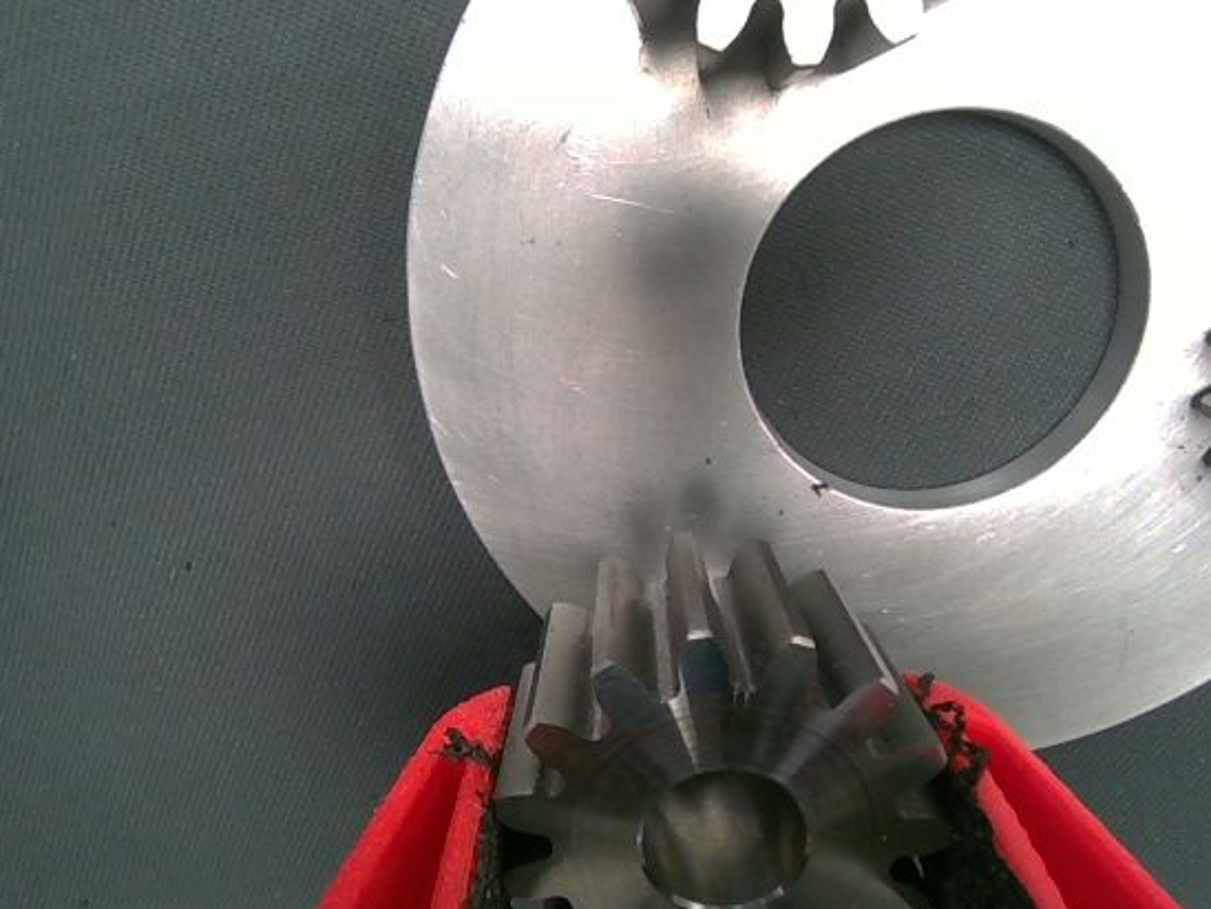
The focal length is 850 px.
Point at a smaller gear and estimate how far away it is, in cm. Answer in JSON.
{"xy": [717, 815], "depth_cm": 8.2}
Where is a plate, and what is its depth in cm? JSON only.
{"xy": [580, 403], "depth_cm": 11.4}
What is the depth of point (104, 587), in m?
0.14
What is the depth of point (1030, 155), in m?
0.10
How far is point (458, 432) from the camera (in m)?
0.12
